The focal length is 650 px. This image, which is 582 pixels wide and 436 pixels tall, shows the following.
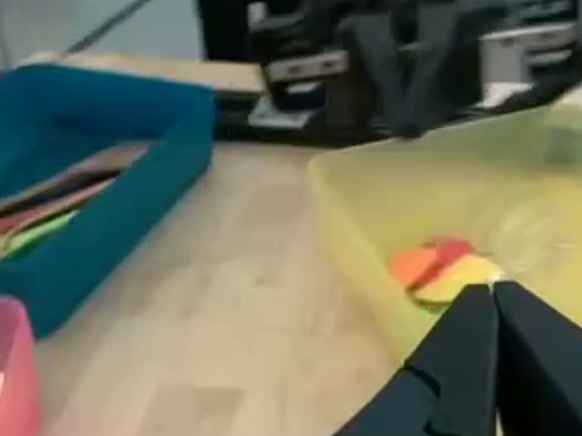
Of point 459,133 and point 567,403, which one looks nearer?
point 567,403

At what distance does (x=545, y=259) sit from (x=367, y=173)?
14.8 cm

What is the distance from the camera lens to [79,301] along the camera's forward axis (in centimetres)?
45.7

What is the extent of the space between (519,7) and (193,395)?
283 mm

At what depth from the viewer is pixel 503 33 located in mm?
326

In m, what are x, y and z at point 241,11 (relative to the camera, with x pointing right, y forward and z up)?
(-0.068, 0.948, 0.297)

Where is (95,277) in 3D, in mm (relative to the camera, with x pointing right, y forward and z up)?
(-126, 466, -38)

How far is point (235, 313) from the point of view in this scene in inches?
17.52

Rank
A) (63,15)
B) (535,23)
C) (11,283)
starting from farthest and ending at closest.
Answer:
(63,15)
(11,283)
(535,23)

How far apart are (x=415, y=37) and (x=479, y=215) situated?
219 millimetres

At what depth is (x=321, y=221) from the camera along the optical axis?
472mm

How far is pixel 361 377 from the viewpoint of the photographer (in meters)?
0.39

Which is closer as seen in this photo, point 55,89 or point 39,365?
point 39,365

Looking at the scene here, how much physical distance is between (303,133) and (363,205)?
13.9 cm

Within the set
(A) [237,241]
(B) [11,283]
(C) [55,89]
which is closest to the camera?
(B) [11,283]

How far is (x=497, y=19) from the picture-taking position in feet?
1.07

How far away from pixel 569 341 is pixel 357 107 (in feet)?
0.97

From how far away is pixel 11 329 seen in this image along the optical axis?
1.214 feet

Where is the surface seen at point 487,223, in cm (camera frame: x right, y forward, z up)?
(15.6, 50.1, -0.4)

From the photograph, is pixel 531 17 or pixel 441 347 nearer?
pixel 441 347

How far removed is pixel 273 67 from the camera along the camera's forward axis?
371mm

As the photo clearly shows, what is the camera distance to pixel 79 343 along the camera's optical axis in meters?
0.43

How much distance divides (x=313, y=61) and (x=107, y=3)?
11.296ft
